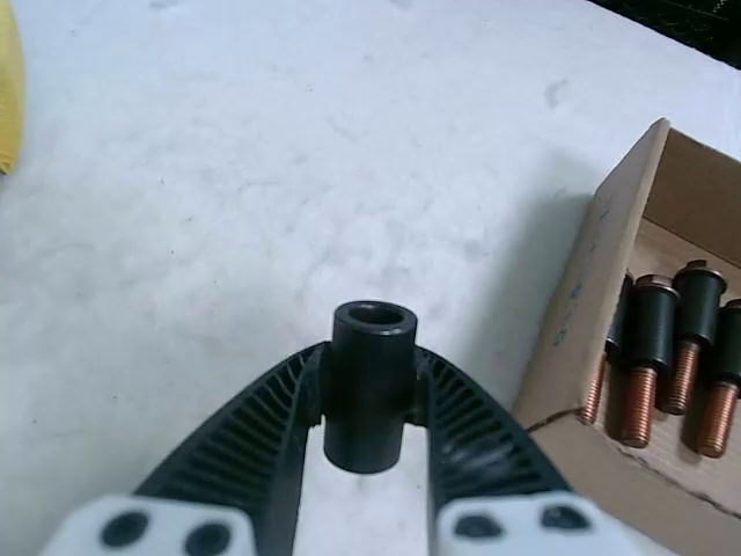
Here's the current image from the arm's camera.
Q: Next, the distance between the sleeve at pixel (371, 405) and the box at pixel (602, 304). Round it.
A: About 0.09 meters
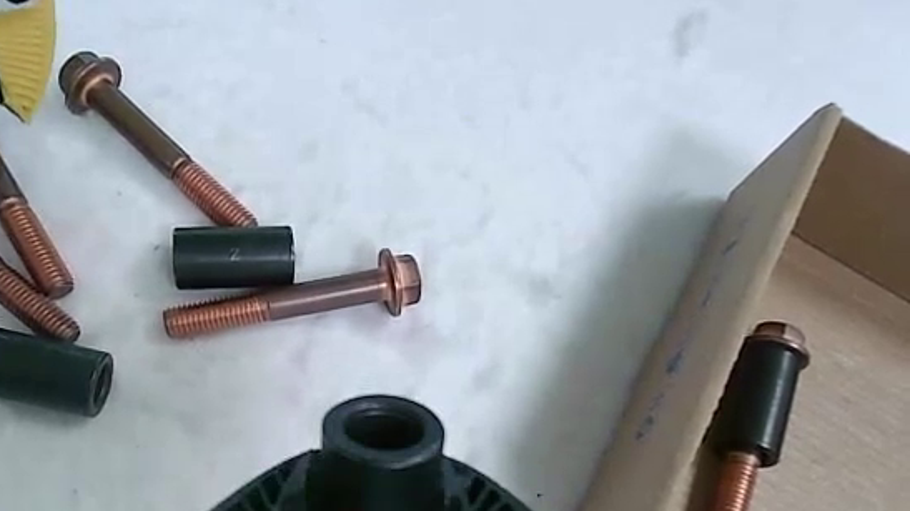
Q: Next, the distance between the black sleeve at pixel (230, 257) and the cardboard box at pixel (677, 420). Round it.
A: About 0.12 meters
